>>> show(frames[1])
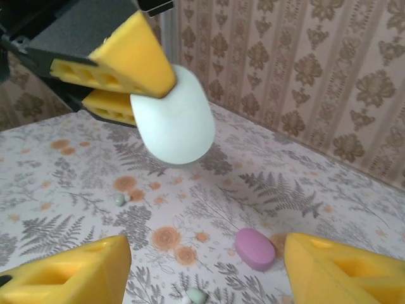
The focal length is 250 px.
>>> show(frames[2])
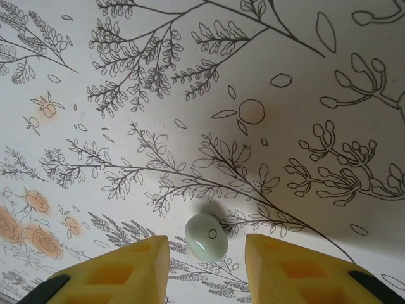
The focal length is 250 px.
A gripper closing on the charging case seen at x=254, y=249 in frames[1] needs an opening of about 6 centimeters.
